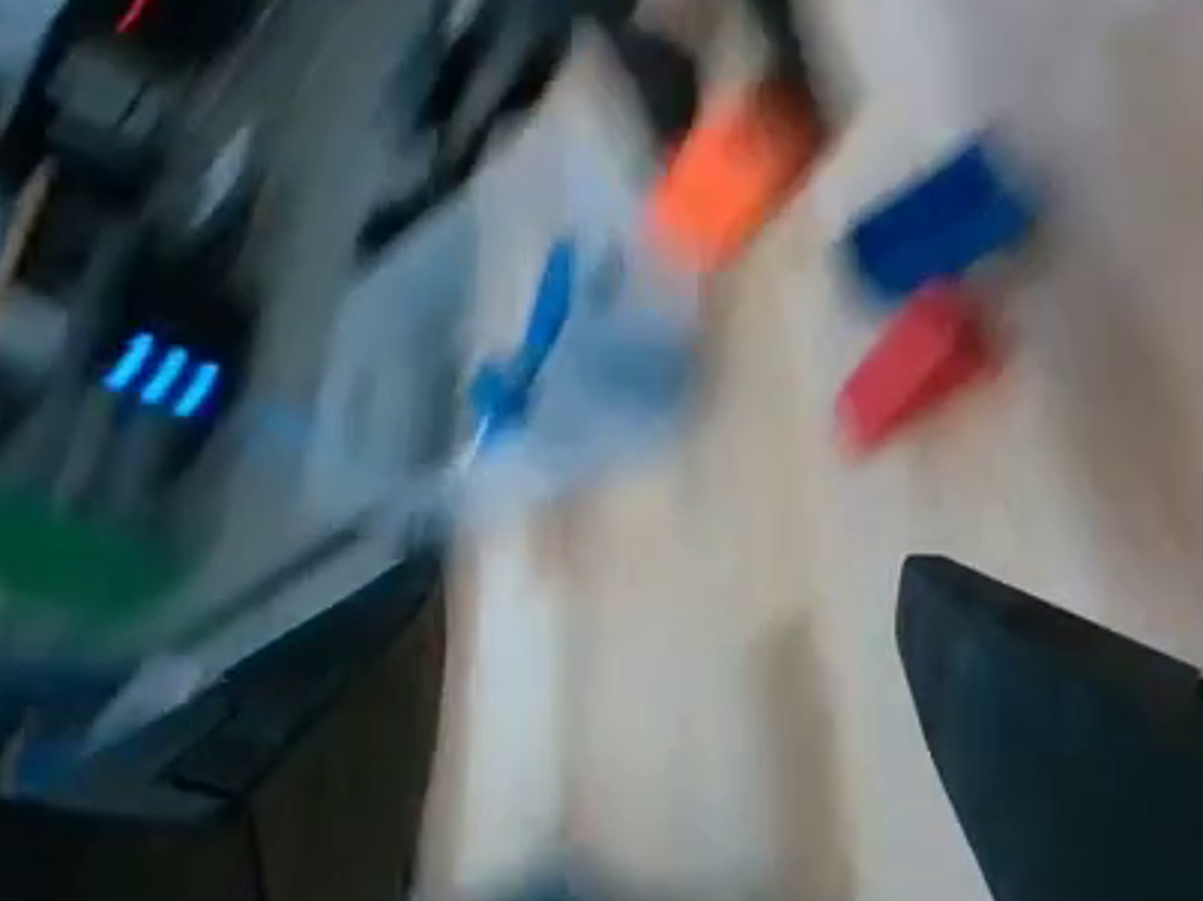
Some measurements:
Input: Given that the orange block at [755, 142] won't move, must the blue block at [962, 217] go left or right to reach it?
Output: left
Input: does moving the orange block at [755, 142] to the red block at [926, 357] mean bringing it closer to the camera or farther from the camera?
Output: farther
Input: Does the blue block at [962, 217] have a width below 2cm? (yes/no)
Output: no
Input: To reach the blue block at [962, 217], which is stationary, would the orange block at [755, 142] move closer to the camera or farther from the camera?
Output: farther
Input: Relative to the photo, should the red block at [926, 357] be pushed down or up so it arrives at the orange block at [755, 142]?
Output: up
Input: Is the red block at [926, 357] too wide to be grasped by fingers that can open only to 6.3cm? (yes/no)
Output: no
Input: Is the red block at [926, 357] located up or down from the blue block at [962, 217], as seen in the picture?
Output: down
